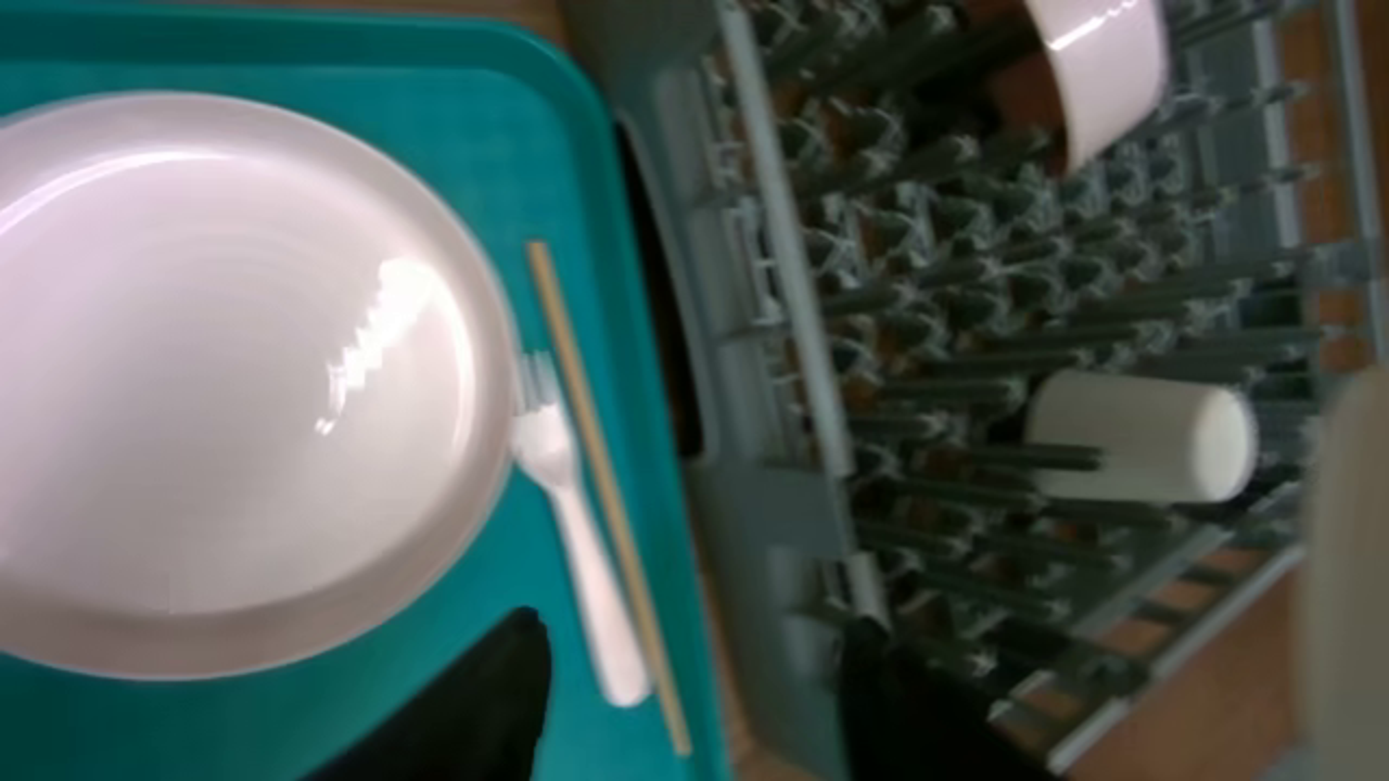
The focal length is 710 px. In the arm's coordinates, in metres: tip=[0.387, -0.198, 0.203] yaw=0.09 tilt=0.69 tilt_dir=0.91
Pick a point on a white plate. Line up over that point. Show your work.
White plate: pixel (257, 343)
Where the gripper would land: (440, 491)
Gap right in the picture ≈ -0.061 m
Gap up in the picture ≈ 0.054 m
Picture right, in the arm's axes = (cos(yaw), sin(yaw)) = (cos(0.09), sin(0.09)) = (0.996, 0.090)
Picture up, in the arm's axes = (-sin(yaw), cos(yaw)) = (-0.090, 0.996)
Move = gap right × picture right + gap up × picture up = -0.061 × (0.996, 0.090) + 0.054 × (-0.090, 0.996) = (-0.066, 0.048) m
Goal = tip + move = (0.387, -0.198) + (-0.066, 0.048) = (0.321, -0.150) m
Distance to move = √((-0.066)² + 0.048²) = 0.082 m
Lined up already (within 0.02 m)? 0.082 ≥ 0.02, so no
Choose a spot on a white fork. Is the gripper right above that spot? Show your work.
White fork: pixel (543, 441)
Where the gripper would land: (440, 491)
Gap right in the picture ≈ 0.041 m
Gap up in the picture ≈ 0.018 m
Picture right, in the arm's axes = (cos(yaw), sin(yaw)) = (cos(0.09), sin(0.09)) = (0.996, 0.090)
Picture up, in the arm's axes = (-sin(yaw), cos(yaw)) = (-0.090, 0.996)
Move = gap right × picture right + gap up × picture up = 0.041 × (0.996, 0.090) + 0.018 × (-0.090, 0.996) = (0.039, 0.022) m
Goal = tip + move = (0.387, -0.198) + (0.039, 0.022) = (0.426, -0.176) m
Distance to move = √(0.039² + 0.022²) = 0.045 m
Lined up (within 0.02 m)? 0.045 ≥ 0.02, so no
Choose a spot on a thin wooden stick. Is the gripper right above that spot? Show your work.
Thin wooden stick: pixel (543, 267)
Where the gripper would land: (440, 491)
Gap right in the picture ≈ 0.039 m
Gap up in the picture ≈ 0.090 m
Picture right, in the arm's axes = (cos(yaw), sin(yaw)) = (cos(0.09), sin(0.09)) = (0.996, 0.090)
Picture up, in the arm's axes = (-sin(yaw), cos(yaw)) = (-0.090, 0.996)
Move = gap right × picture right + gap up × picture up = 0.039 × (0.996, 0.090) + 0.090 × (-0.090, 0.996) = (0.031, 0.093) m
Goal = tip + move = (0.387, -0.198) + (0.031, 0.093) = (0.418, -0.105) m
Distance to move = √(0.031² + 0.093²) = 0.098 m
Lined up (within 0.02 m)? 0.098 ≥ 0.02, so no
